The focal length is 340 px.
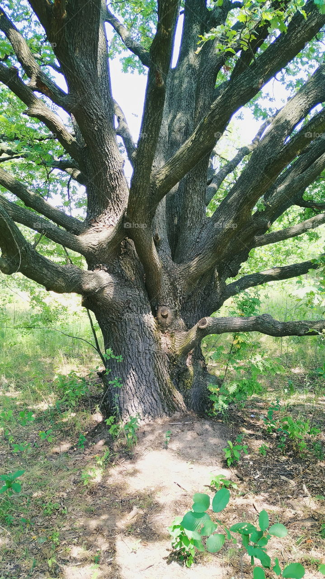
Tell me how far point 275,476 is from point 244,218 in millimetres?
2719

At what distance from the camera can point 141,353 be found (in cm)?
408

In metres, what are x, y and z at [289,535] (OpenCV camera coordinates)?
(0.92, 1.77, 2.43)

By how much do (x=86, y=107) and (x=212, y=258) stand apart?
2.22 m

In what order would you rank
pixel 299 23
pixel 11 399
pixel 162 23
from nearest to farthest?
pixel 162 23 < pixel 299 23 < pixel 11 399

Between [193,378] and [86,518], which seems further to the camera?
[193,378]

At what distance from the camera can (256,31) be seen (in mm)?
3105

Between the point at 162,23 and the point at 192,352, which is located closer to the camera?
the point at 162,23

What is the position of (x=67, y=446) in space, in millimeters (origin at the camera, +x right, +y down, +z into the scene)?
(-1076, 1780, 3834)

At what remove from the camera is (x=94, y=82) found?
3.74 metres

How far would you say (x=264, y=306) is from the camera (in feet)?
32.6

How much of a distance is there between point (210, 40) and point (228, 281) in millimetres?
5935

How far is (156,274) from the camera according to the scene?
4.16m

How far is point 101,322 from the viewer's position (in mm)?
4297

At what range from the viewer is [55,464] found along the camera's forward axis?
11.4 ft

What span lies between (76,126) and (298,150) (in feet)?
9.55

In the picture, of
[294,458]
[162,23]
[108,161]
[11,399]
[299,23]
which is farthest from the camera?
[11,399]

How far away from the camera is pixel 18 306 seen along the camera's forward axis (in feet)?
38.1

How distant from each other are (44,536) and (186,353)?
233 centimetres

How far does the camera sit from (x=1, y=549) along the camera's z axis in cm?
243

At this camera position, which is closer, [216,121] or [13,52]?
[216,121]

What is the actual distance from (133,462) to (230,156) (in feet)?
23.2

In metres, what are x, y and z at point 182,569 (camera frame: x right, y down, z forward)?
(0.13, 1.82, 2.20)
